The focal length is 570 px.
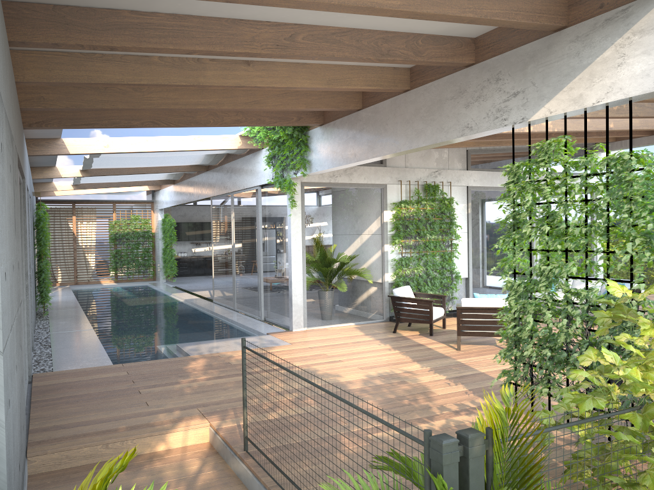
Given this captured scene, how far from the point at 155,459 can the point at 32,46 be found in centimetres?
342

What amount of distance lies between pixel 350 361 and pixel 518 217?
3.37 meters

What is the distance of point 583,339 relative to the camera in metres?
4.70

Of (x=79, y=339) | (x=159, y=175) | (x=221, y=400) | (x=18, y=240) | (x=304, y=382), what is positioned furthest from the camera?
(x=159, y=175)

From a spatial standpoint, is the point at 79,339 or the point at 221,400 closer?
the point at 221,400

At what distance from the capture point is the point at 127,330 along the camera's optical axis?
36.1ft

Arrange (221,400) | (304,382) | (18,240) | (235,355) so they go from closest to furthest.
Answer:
1. (18,240)
2. (221,400)
3. (304,382)
4. (235,355)

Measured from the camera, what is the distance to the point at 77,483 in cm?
442

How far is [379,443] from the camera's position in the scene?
467 cm

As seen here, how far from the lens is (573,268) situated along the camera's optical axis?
4688 mm

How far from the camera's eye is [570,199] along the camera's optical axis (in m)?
4.79

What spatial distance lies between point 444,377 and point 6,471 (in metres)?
5.11

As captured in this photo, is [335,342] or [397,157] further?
[397,157]

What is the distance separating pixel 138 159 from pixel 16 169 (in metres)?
8.39

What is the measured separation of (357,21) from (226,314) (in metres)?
8.75

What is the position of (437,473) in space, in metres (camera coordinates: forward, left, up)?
(2.13, -0.42, -0.86)

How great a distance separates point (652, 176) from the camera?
4211mm

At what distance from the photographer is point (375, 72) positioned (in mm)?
6483

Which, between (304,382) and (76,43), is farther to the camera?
(304,382)

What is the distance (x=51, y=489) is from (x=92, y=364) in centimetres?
365

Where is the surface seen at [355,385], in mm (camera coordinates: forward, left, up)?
(6422, -322, -1597)

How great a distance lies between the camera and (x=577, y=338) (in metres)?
4.83

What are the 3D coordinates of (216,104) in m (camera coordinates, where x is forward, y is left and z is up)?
(6.80, 1.33, 1.68)
